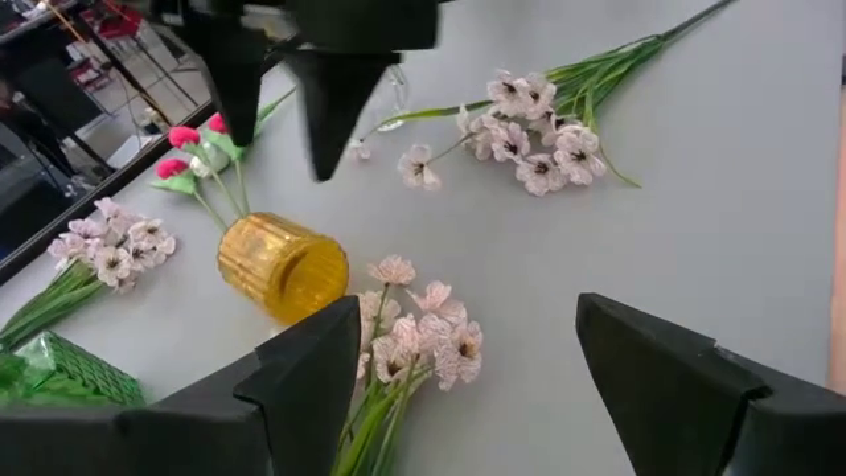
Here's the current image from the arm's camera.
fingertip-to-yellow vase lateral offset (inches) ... 4 left
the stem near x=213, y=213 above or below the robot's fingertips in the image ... above
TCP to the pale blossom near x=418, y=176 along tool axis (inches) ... 9
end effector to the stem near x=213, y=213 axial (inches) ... 13
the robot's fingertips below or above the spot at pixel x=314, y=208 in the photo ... below
